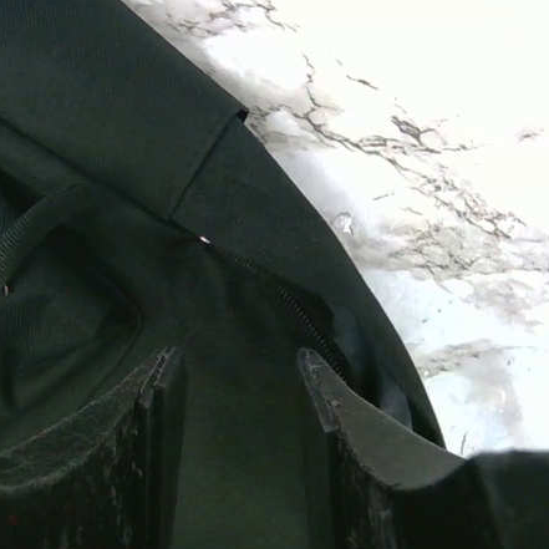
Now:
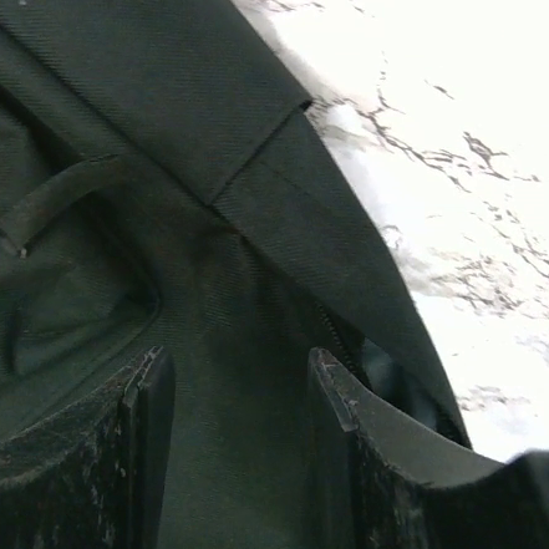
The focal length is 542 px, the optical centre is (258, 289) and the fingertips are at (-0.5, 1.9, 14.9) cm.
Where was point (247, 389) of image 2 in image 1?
[237, 384]
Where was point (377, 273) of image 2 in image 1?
[333, 260]
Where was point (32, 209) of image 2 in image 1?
[8, 248]
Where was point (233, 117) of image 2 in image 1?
[176, 135]
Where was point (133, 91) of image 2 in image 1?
[81, 127]
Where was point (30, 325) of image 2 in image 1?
[23, 359]
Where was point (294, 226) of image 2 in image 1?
[251, 228]
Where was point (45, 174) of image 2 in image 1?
[13, 216]
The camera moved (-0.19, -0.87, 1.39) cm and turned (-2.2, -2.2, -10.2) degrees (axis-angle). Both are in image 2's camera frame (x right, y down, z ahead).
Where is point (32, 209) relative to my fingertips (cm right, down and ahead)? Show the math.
Same point in image 1: (8, 248)
Lens distortion: small
Corrected for the turn = (8, 248) rotated by (2.2, 2.2, 10.2) degrees = (44, 187)
Disparity in y = 187 - 209 = -22 px
Pixels from centre = 187 - 289 = -102 px
Depth = (focal length * move down - pixels from centre * move ahead) / disparity = (542 * (-0.87) - (-102) * 1.39) / (-22) = (-471.54 - (-141.78)) / (-22) = -329.76 / (-22) = 15.0 cm
Right of the camera = (x - centre x) * depth / focal length = (32 - 258) * 15.0 / 542 = -6.3 cm
Down from the camera = (y - centre y) * depth / focal length = (209 - 289) * 15.0 / 542 = -2.2 cm
From the fingertips = (right, down, depth) - fingertips = (-6.3, -2.2, 15.0) - (-0.5, 1.9, 14.9) = (-5.8, -4.1, 0.1) cm
Between the fingers? no
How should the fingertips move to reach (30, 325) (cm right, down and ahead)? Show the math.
Same point in image 1: (23, 359)
Lens distortion: small
Corrected for the turn = (23, 359) rotated by (2.2, 2.2, 10.2) degrees = (41, 297)
Disparity in y = 297 - 325 = -28 px
Pixels from centre = 297 - 289 = 8 px
Depth = (focal length * move down - pixels from centre * move ahead) / disparity = (542 * (-0.87) - 8 * 1.39) / (-28) = (-471.54 - 11.12) / (-28) = -482.66 / (-28) = 17.2 cm
Right of the camera = (x - centre x) * depth / focal length = (30 - 258) * 17.2 / 542 = -7.2 cm
Down from the camera = (y - centre y) * depth / focal length = (325 - 289) * 17.2 / 542 = 1.1 cm
From the fingertips = (right, down, depth) - fingertips = (-7.2, 1.1, 17.2) - (-0.5, 1.9, 14.9) = (-6.7, -0.8, 2.3) cm
Between the fingers? no
